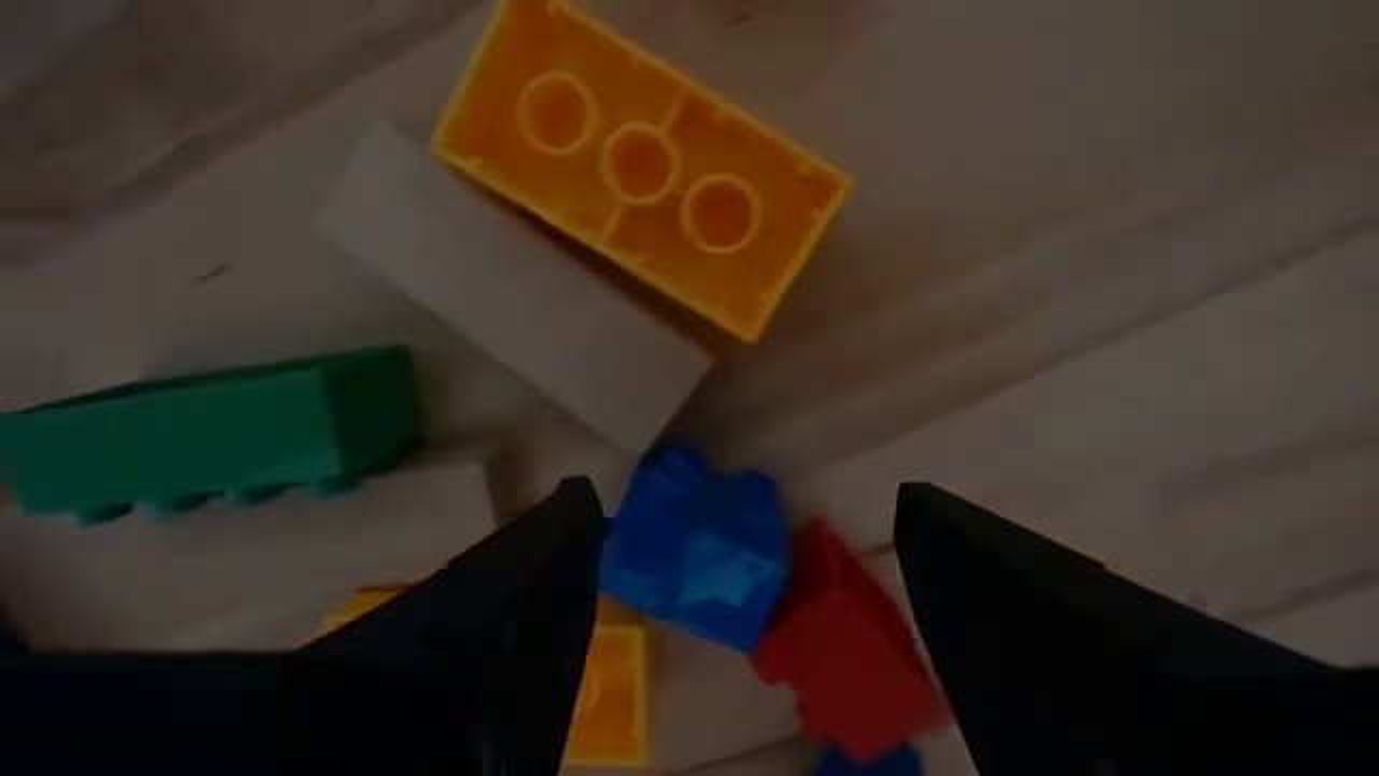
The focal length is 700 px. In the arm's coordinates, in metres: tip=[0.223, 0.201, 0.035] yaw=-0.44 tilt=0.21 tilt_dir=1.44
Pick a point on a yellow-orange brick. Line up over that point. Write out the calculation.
Yellow-orange brick: at (643, 160)
Where the gripper would land: (755, 462)
Offset right in the picture ≈ -0.019 m
Offset up in the picture ≈ 0.056 m
Picture right, in the arm's axes = (cos(yaw), sin(yaw)) = (cos(-0.44), sin(-0.44)) = (0.905, -0.426)
Picture up, in the arm's axes = (-sin(yaw), cos(yaw)) = (0.426, 0.905)
Move = offset right * picture right + offset up * picture up = -0.019 * (0.905, -0.426) + 0.056 * (0.426, 0.905) = (0.007, 0.059) m
Goal = tip + move = (0.223, 0.201) + (0.007, 0.059) = (0.230, 0.260) m
Length of the move = sqrt(0.007^2 + 0.059^2) = 0.059 m
Lined up before moving (within 0.02 m)? 0.059 >= 0.02, so no
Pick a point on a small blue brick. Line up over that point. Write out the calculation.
Small blue brick: at (694, 548)
Where the gripper would land: (755, 462)
Offset right in the picture ≈ -0.010 m
Offset up in the picture ≈ -0.008 m
Picture right, in the arm's axes = (cos(yaw), sin(yaw)) = (cos(-0.44), sin(-0.44)) = (0.905, -0.426)
Picture up, in the arm's axes = (-sin(yaw), cos(yaw)) = (0.426, 0.905)
Move = offset right * picture right + offset up * picture up = -0.010 * (0.905, -0.426) + (-0.008) * (0.426, 0.905) = (-0.012, -0.003) m
Goal = tip + move = (0.223, 0.201) + (-0.012, -0.003) = (0.211, 0.198) m
Length of the move = sqrt((-0.012)^2 + (-0.003)^2) = 0.012 m
Lined up before moving (within 0.02 m)? 0.012 < 0.02, so yes
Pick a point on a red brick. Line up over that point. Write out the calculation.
Red brick: at (850, 645)
Where the gripper would land: (755, 462)
Offset right in the picture ≈ 0.017 m
Offset up in the picture ≈ -0.026 m
Picture right, in the arm's axes = (cos(yaw), sin(yaw)) = (cos(-0.44), sin(-0.44)) = (0.905, -0.426)
Picture up, in the arm's axes = (-sin(yaw), cos(yaw)) = (0.426, 0.905)
Move = offset right * picture right + offset up * picture up = 0.017 * (0.905, -0.426) + (-0.026) * (0.426, 0.905) = (0.004, -0.031) m
Goal = tip + move = (0.223, 0.201) + (0.004, -0.031) = (0.227, 0.170) m
Length of the move = sqrt(0.004^2 + (-0.031)^2) = 0.031 m
Lined up before moving (within 0.02 m)? 0.031 >= 0.02, so no
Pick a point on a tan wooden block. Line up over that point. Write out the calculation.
Tan wooden block: at (518, 281)
Where the gripper would land: (755, 462)
Offset right in the picture ≈ -0.044 m
Offset up in the picture ≈ 0.037 m
Picture right, in the arm's axes = (cos(yaw), sin(yaw)) = (cos(-0.44), sin(-0.44)) = (0.905, -0.426)
Picture up, in the arm's axes = (-sin(yaw), cos(yaw)) = (0.426, 0.905)
Move = offset right * picture right + offset up * picture up = -0.044 * (0.905, -0.426) + 0.037 * (0.426, 0.905) = (-0.024, 0.052) m
Goal = tip + move = (0.223, 0.201) + (-0.024, 0.052) = (0.199, 0.253) m
Length of the move = sqrt((-0.024)^2 + 0.052^2) = 0.057 m
Lined up before moving (within 0.02 m)? 0.057 >= 0.02, so no
